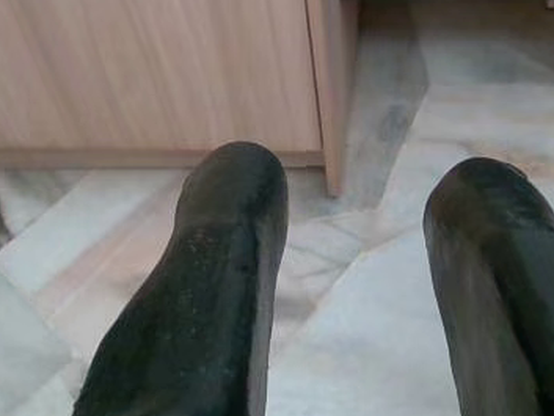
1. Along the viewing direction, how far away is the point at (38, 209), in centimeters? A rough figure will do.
96
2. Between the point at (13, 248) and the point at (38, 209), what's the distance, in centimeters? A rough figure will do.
7
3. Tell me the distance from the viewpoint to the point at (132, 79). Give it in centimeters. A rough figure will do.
79
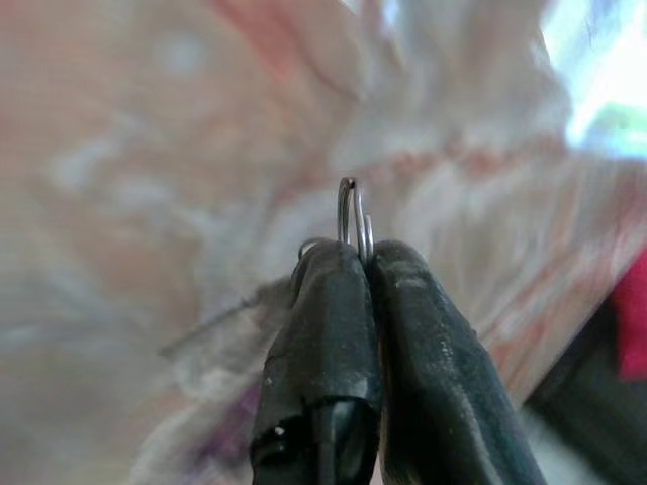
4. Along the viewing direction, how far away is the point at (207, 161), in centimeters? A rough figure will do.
14
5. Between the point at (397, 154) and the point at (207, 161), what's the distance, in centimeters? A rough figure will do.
10
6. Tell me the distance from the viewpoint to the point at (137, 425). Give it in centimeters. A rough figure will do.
19
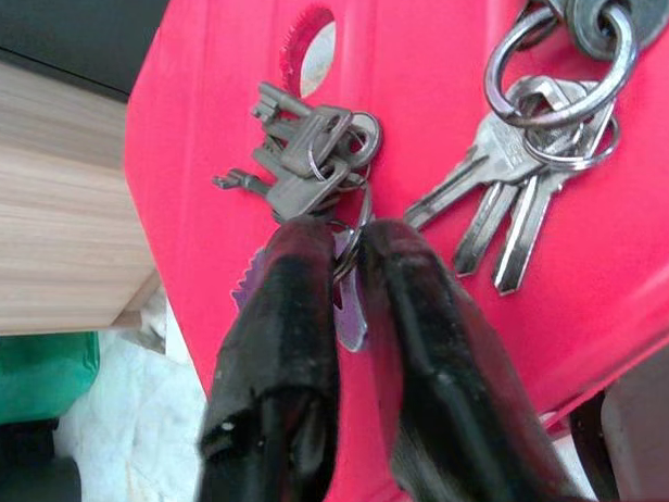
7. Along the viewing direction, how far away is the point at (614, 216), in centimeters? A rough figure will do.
8
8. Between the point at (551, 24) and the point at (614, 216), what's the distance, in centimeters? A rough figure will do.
4
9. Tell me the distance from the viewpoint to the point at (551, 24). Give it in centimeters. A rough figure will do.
9
